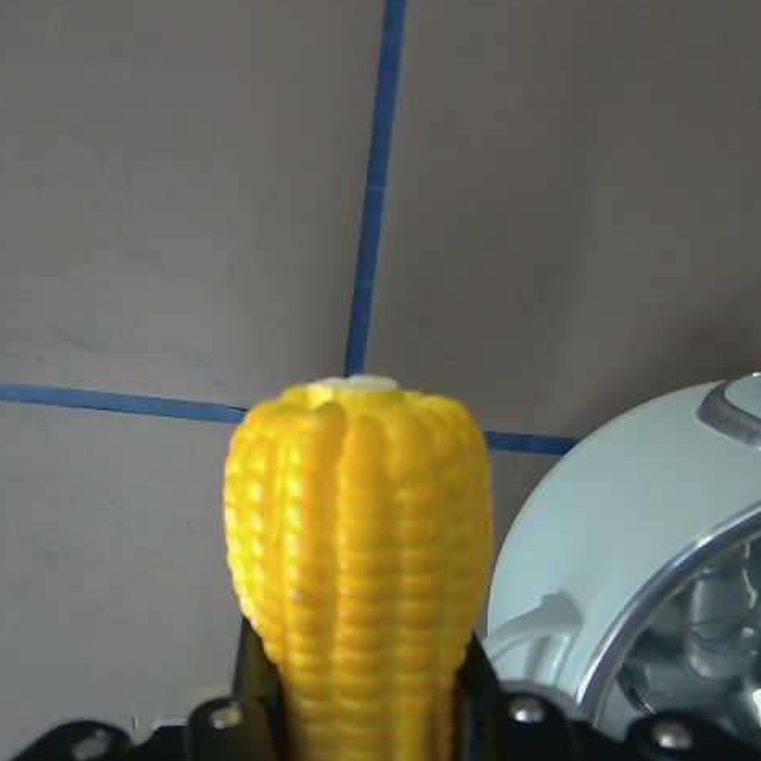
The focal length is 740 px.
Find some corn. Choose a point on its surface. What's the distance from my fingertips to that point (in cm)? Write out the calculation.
Where the fingertips would meet: pixel (351, 649), depth ≈ 16.0 cm
Corn: pixel (359, 525), depth ≈ 12.5 cm
Forward = object depth - fingertip depth = 12.5 - 16.0 = -3.5 cm
Right of the fingertips ≈ -0.1 cm
Down from the fingertips ≈ -3.4 cm
Distance = sqrt(forward^2 + right^2 + down^2) = sqrt((-3.5)^2 + (-0.1)^2 + (-3.4)^2) = 4.9 cm
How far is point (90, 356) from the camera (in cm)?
38.7
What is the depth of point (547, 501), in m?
0.34
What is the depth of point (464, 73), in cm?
35.1
